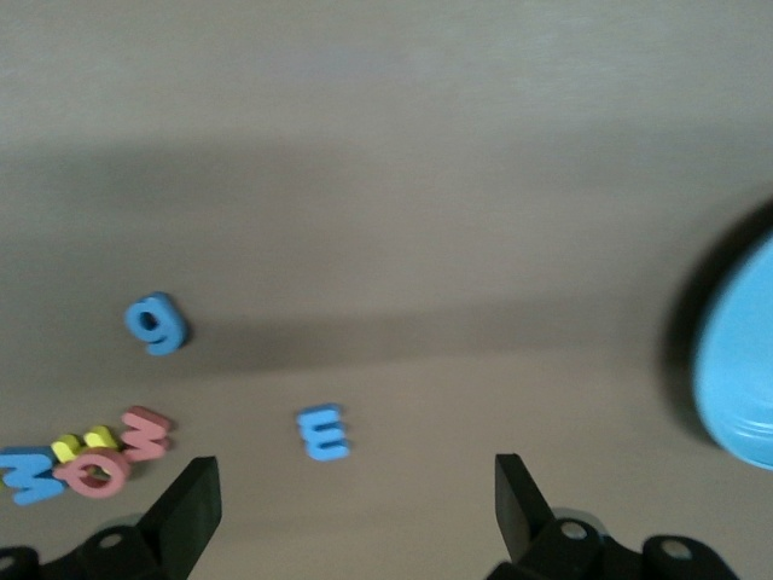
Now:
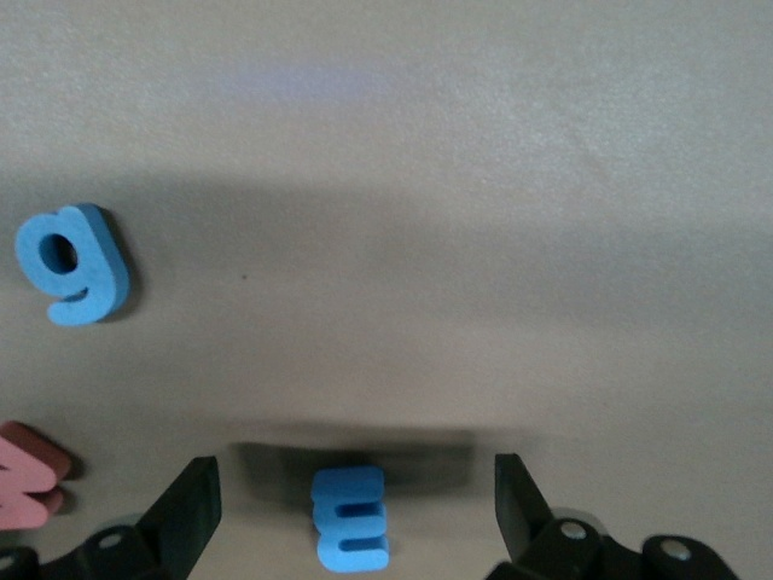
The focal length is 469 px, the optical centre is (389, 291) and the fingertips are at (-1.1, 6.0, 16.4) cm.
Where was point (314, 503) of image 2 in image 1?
[300, 426]
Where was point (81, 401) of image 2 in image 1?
[169, 391]
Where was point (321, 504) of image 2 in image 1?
[304, 426]
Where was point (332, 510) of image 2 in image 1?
[311, 428]
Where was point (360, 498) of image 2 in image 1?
[326, 421]
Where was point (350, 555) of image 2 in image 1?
[325, 450]
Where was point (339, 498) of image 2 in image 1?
[314, 422]
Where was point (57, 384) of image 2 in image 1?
[155, 384]
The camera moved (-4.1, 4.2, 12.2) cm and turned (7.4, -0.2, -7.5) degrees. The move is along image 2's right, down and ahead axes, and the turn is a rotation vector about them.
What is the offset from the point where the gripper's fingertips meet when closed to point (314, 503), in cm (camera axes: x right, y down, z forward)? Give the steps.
In image 1: (300, 426)
Lens distortion: small
Corrected for the turn = (300, 426) rotated by (-7.4, 0.2, 7.5) degrees = (276, 481)
Parallax in x = 276 - 314 = -38 px
Pixels from centre = 276 - 389 = -113 px
Depth = (focal length * move right - pixels from centre * move ahead) / parallax = (469 * (-4.1) - (-113) * 12.2) / (-38) = (-1922.9 - (-1378.6)) / (-38) = -544.3 / (-38) = 14.3 cm
Right of the camera = (x - centre x) * depth / focal length = (314 - 389) * 14.3 / 469 = -2.3 cm
Down from the camera = (y - centre y) * depth / focal length = (503 - 291) * 14.3 / 469 = 6.5 cm
Offset = (right, down, depth) - fingertips = (-2.3, 6.5, 14.3) - (-1.1, 6.0, 16.4) = (-1.2, 0.5, -2.1) cm
Between the fingers? yes
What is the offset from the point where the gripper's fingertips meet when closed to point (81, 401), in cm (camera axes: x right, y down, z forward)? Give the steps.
In image 1: (169, 391)
Lens distortion: small
Corrected for the turn = (169, 391) rotated by (-7.4, 0.2, 7.5) degrees = (148, 425)
Parallax in x = 148 - 81 = 67 px
Pixels from centre = 148 - 389 = -241 px
Depth = (focal length * move right - pixels from centre * move ahead) / parallax = (469 * (-4.1) - (-241) * 12.2) / 67 = (-1922.9 - (-2940.2)) / 67 = 1017.3 / 67 = 15.2 cm
Right of the camera = (x - centre x) * depth / focal length = (81 - 389) * 15.2 / 469 = -10.0 cm
Down from the camera = (y - centre y) * depth / focal length = (401 - 291) * 15.2 / 469 = 3.6 cm
Offset = (right, down, depth) - fingertips = (-10.0, 3.6, 15.2) - (-1.1, 6.0, 16.4) = (-8.9, -2.4, -1.2) cm
Between the fingers? no
